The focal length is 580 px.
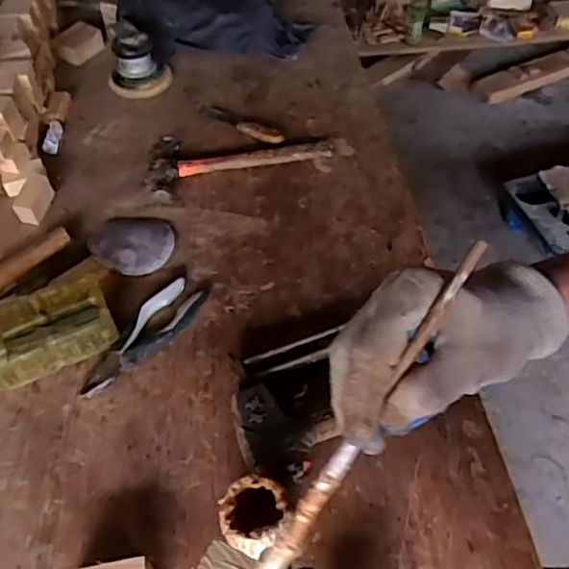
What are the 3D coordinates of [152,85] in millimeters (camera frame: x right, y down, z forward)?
(-238, -360, 1043)

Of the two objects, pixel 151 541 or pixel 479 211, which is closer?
pixel 151 541

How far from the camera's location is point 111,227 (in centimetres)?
84.3

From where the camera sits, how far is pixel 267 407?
24.84 inches

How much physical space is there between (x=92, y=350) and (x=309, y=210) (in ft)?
1.192

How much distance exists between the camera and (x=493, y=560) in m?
0.574

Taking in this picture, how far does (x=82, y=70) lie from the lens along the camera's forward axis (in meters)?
1.088

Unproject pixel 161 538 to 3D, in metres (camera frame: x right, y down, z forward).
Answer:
(-0.128, 0.265, 0.602)

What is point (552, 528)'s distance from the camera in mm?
1293

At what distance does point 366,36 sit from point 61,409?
186.5 cm

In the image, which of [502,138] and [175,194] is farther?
[502,138]

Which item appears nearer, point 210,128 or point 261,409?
point 261,409

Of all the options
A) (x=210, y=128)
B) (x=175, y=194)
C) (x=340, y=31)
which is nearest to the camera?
(x=175, y=194)

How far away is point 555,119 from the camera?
2.079m

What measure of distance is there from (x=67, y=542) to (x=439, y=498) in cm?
39.2

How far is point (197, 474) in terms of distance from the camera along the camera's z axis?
2.115 ft

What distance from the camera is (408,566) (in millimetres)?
577

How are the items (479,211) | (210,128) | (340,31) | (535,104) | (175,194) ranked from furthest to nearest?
(535,104), (479,211), (340,31), (210,128), (175,194)

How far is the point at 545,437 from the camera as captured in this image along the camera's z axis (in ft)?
4.664

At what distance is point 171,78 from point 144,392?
0.626 m

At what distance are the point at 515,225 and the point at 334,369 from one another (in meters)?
1.536

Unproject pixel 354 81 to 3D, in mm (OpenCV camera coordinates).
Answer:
(130, -379, 1078)

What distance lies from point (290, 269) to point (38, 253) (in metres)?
0.352
